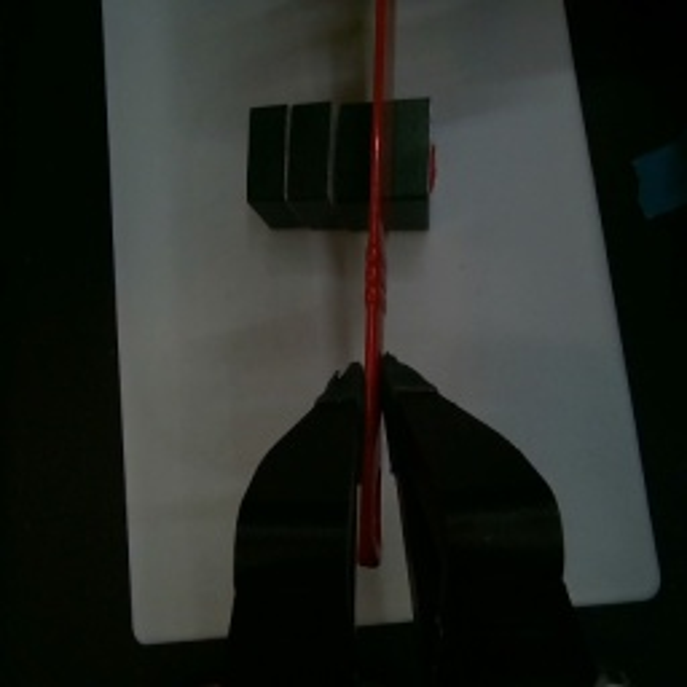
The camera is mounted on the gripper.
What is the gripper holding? It is holding a long, thin red object between its two black fingers.
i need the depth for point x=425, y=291 21.3 cm
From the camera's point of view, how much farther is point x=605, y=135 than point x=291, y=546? 12.7 cm
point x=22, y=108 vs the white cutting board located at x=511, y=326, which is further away point x=22, y=108
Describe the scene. In dim light, a black two-fingered gripper holds a thin red utensil-like object over a white board. Beneath the red object is a dark green block shape divided into sections. The surroundings are nearly black, with a small blue patch at the right.
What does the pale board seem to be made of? It looks like smooth plastic.
